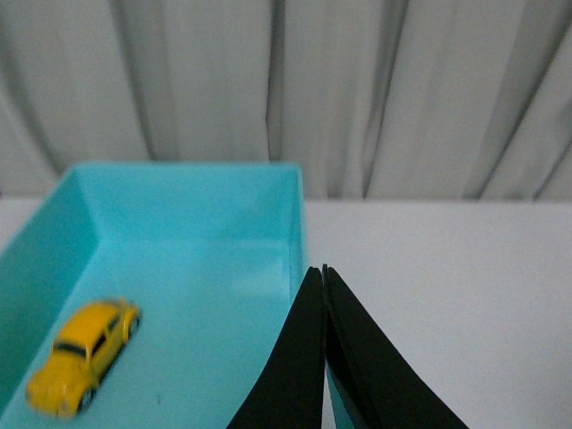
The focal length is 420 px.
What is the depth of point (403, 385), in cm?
6.4
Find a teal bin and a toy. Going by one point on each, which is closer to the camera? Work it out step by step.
Teal bin: pixel (206, 278), depth ≈ 44.1 cm
Toy: pixel (86, 349), depth ≈ 32.2 cm
Depths: 32.2 < 44.1
Closer: toy
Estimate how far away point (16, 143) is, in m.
0.51
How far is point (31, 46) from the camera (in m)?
0.45
